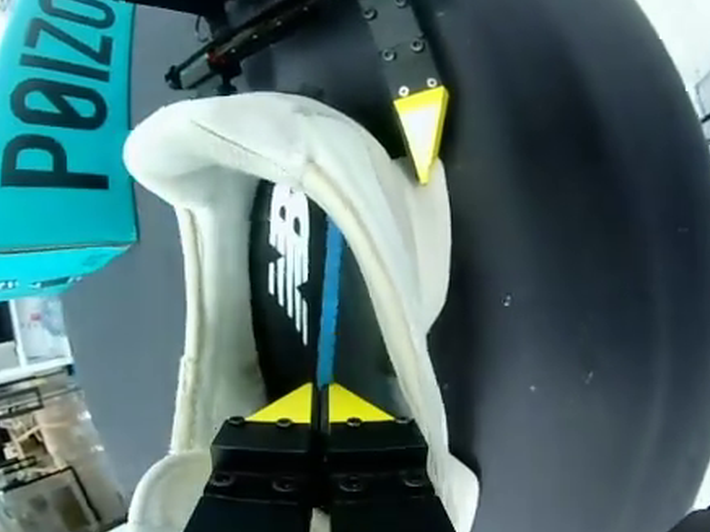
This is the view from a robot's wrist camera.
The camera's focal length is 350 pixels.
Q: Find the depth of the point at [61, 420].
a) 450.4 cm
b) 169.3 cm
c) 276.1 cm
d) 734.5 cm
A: c
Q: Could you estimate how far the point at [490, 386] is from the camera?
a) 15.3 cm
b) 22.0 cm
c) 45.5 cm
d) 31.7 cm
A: a
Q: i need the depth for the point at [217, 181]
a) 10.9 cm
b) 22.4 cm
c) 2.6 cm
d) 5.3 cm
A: a
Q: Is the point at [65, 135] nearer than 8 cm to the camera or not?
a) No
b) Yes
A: a
